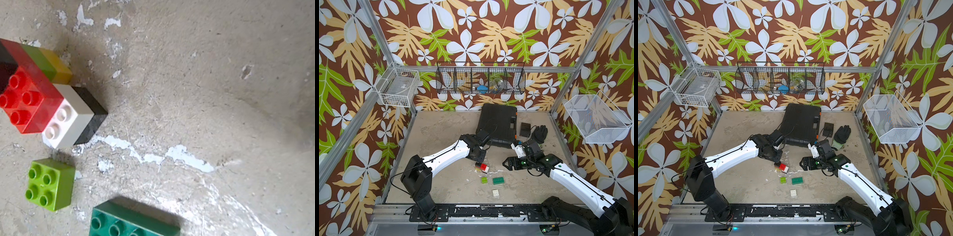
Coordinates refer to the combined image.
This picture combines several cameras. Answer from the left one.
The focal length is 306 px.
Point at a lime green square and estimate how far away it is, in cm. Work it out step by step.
Position in the image: (50, 185)
Edges: (28, 181), (73, 188)
Size in the image = sqrt((73 - 28)^2 + (188 - 181)^2) = 46 px
True size: about 3.8 cm
Depth = focal length * true size / size in the image = 306 * 3.8 / 46 = 25.3 cm
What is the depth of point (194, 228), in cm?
21.4
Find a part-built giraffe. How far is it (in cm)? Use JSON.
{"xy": [25, 83], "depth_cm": 20.8}
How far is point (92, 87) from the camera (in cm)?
25.5
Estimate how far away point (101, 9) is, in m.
0.253
